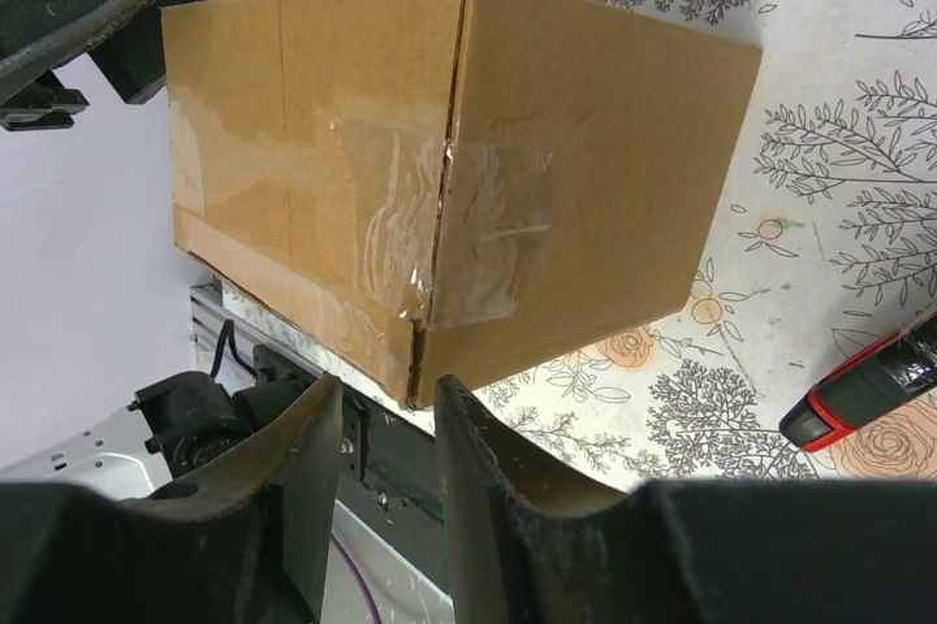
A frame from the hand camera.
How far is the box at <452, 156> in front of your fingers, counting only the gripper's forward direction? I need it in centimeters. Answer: 3.2 centimeters
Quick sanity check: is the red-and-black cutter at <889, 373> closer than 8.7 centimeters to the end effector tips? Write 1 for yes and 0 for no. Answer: 0
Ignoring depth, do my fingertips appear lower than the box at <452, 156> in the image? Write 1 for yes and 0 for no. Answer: 1
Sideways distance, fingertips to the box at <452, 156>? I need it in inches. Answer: right: 0.6 inches
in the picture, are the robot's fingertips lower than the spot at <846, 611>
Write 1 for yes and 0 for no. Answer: 0
